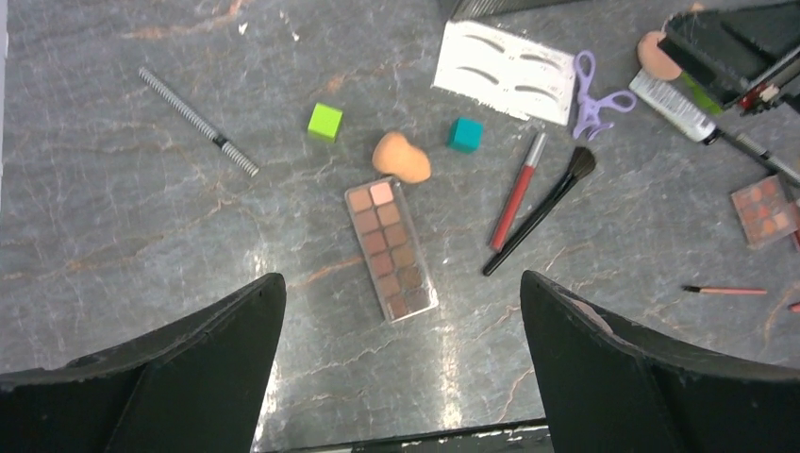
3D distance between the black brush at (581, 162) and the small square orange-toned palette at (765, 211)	253 mm.
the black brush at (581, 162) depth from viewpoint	425 mm.
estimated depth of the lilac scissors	412 mm.
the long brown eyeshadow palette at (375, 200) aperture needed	51 mm.
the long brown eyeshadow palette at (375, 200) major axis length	129 mm.
